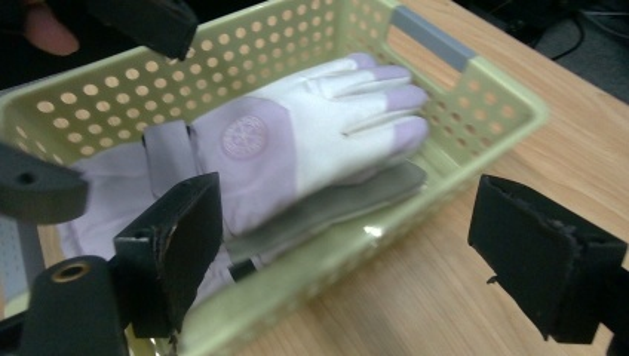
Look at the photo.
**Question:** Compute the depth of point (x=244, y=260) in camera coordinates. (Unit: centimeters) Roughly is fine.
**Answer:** 21 cm.

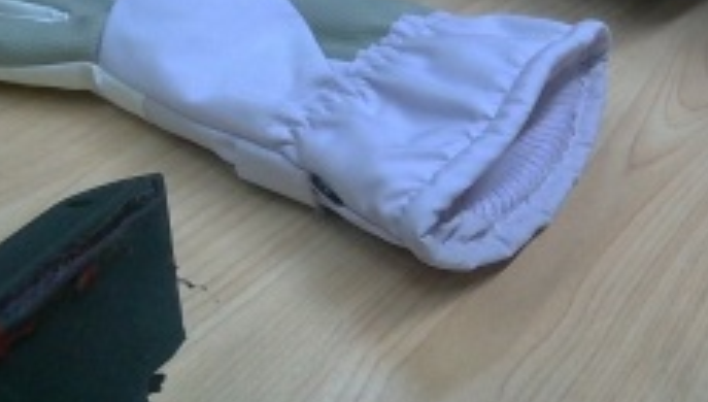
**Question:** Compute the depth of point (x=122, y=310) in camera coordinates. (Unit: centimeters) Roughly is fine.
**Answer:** 8 cm.

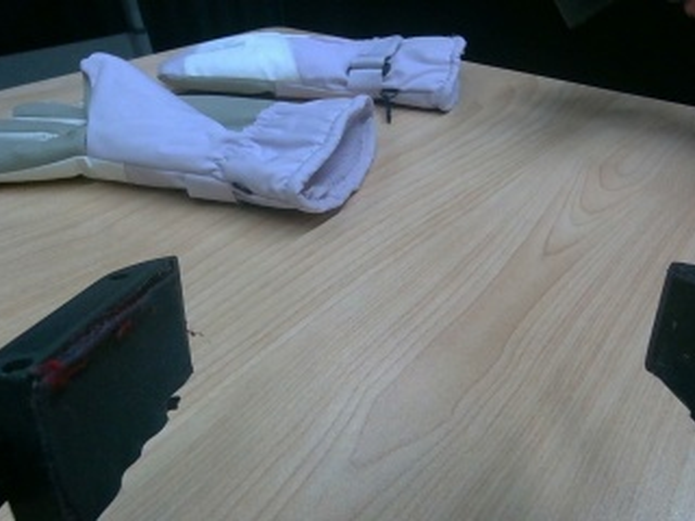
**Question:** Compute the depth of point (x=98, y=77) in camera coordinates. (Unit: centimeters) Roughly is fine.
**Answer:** 28 cm.

